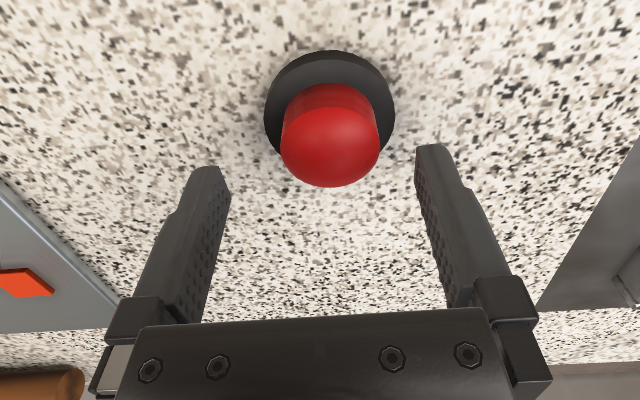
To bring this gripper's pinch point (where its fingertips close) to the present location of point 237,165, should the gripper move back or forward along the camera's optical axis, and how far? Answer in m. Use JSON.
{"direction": "forward", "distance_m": 0.037}

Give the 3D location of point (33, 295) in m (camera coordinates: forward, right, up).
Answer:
(0.226, -0.182, -0.061)

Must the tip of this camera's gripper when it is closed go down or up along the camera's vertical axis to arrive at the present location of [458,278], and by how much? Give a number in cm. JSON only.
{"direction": "down", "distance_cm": 2.8}

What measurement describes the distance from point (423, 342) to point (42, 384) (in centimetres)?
40.0

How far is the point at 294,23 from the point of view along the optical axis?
12.2 cm

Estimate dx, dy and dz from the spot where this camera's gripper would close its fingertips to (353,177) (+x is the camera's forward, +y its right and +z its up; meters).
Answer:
(0.002, 0.013, -0.002)

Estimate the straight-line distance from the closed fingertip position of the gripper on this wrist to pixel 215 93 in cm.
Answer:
5.3

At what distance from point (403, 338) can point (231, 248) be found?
0.162 meters

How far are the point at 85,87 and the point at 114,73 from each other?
0.015m

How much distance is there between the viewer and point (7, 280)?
0.702ft

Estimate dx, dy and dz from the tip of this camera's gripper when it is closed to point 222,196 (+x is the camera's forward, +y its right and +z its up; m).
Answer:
(-0.002, -0.034, -0.009)

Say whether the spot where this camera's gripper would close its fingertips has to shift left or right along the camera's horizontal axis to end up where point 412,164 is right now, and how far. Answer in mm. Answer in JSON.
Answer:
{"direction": "right", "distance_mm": 44}

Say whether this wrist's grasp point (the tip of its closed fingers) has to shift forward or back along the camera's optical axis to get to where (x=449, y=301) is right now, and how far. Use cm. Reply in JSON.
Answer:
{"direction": "back", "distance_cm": 3.6}

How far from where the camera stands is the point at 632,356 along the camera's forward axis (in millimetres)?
325

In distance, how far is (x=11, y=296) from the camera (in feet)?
0.770

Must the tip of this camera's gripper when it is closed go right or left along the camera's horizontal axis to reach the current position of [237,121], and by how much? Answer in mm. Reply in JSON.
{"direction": "left", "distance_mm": 34}

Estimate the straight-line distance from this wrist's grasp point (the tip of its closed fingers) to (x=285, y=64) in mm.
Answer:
42

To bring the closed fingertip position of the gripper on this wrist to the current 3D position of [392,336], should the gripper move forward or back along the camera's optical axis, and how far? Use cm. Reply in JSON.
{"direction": "back", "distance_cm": 6.5}

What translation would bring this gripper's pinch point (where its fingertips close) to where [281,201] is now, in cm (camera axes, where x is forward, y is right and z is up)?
(5.3, -1.9, -1.1)

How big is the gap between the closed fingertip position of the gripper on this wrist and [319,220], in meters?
0.067
